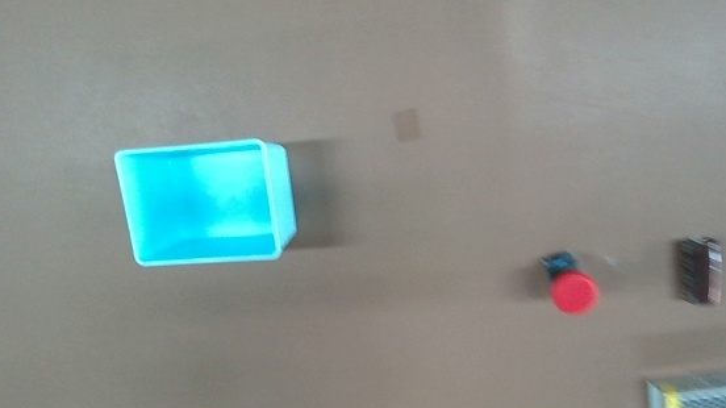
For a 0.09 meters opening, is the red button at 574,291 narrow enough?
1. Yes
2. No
1
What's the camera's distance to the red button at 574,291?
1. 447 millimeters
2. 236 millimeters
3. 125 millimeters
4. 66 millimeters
1
